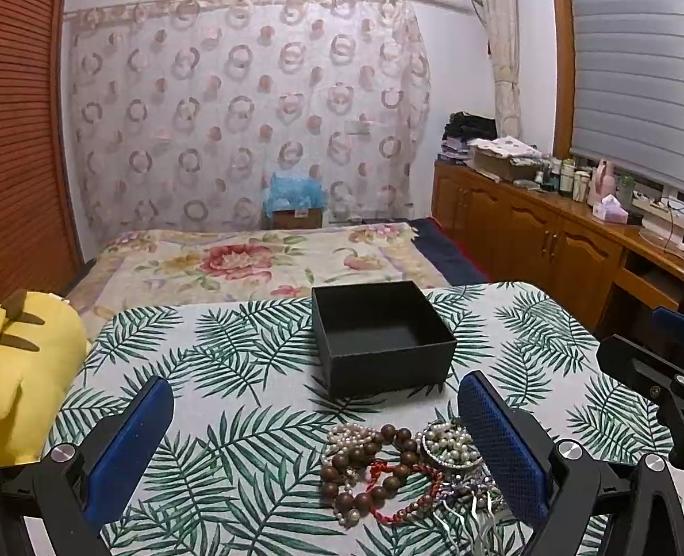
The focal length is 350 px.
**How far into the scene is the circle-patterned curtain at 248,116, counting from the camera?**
~6 ft

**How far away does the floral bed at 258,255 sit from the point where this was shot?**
~4 ft

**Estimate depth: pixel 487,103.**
~7 ft

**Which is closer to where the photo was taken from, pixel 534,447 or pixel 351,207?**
Pixel 534,447

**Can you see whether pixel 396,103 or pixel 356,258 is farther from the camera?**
Pixel 396,103

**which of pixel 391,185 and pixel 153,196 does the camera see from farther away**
Pixel 391,185

